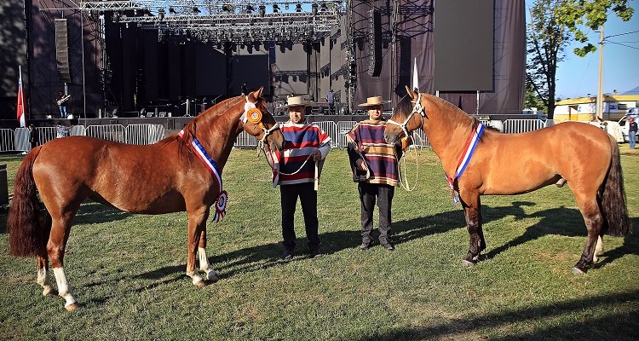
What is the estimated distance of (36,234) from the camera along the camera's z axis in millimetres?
4754

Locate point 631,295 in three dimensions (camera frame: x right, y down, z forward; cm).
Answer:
(288, 115, 467)

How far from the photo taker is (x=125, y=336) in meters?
3.97

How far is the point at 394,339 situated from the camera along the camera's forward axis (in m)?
3.87

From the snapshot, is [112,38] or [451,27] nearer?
[451,27]

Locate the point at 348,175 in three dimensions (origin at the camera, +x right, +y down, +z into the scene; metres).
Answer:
(0.77, 0.13, 13.74)

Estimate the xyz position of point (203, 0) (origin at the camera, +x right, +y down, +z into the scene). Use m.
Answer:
(-6.07, -8.87, 26.44)

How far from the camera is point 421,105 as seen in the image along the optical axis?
18.9 feet

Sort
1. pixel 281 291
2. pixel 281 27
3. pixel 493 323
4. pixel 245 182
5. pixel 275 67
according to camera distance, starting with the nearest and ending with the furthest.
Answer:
pixel 493 323
pixel 281 291
pixel 245 182
pixel 281 27
pixel 275 67

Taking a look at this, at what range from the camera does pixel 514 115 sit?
68.3ft

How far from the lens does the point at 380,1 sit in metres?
23.4

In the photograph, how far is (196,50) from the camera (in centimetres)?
3628

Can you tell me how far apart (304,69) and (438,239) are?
31.8 meters

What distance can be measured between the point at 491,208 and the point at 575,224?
5.44 feet

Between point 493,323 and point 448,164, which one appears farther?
point 448,164

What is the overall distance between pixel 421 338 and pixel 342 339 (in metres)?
0.61

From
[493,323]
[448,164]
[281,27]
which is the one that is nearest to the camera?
[493,323]

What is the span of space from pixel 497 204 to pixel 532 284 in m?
4.74

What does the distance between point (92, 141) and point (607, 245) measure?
20.2ft

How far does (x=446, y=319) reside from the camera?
4.27 metres

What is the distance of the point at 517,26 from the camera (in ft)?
73.2

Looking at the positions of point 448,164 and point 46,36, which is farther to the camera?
point 46,36

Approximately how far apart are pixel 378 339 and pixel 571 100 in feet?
154
